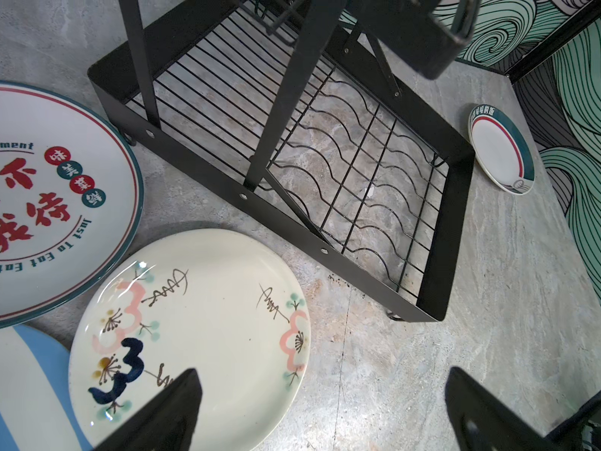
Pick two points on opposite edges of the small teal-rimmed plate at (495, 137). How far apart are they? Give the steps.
Real size: about 20.1 cm
Edge pixels: (476, 107), (525, 193)
Apparent size = sqrt((525 - 476)^2 + (193 - 107)^2) = 99 px
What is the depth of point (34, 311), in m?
0.198
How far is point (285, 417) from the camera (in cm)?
26.4
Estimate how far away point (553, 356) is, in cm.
45.7
